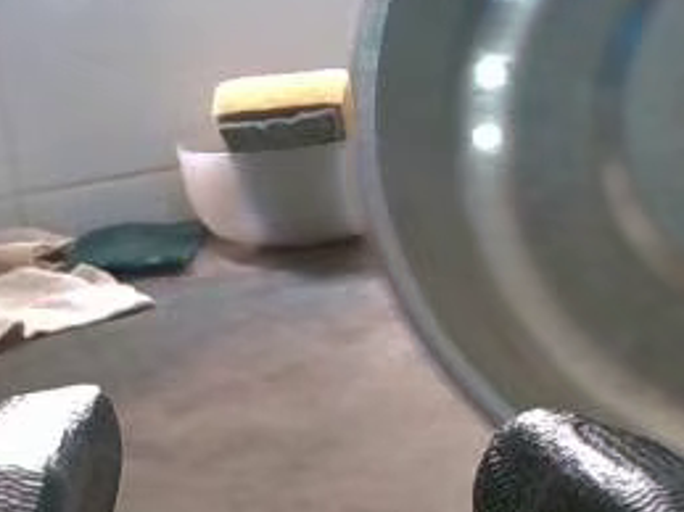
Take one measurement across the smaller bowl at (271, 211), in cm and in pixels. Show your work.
Physical size ~ 5.2 cm
Edges: (268, 152), (273, 247)
Size in pixels = sqrt((273 - 268)**2 + (247 - 152)**2) = 95 px
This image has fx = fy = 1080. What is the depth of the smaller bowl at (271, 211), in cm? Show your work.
Distance from the camera = focal length * physical size / size in pixels = 1080 * 5.2 / 95 = 59.1 cm
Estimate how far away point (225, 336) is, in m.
0.475
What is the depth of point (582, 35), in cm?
24.0
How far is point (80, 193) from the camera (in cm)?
66.9
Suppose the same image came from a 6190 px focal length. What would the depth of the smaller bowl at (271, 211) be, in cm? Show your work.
Distance from the camera = focal length * physical size / size in pixels = 6190 * 5.2 / 95 = 338.8 cm
